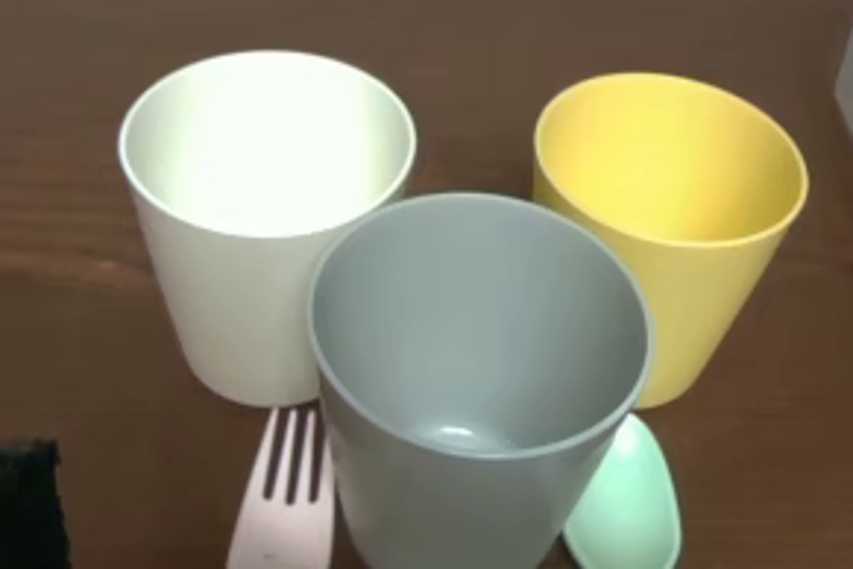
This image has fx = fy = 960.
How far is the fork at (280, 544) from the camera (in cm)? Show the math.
Actual size ≈ 2.5 cm
Endpoints: (236, 535), (328, 554)
Size in pixels = √((328 − 236)² + (554 − 535)²) = 94 px
Depth = focal length × actual size ÷ size in pixels = 960 × 2.5 ÷ 94 = 25.5 cm
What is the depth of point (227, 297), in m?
0.24
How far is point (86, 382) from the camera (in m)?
0.28
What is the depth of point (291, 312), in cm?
24.5
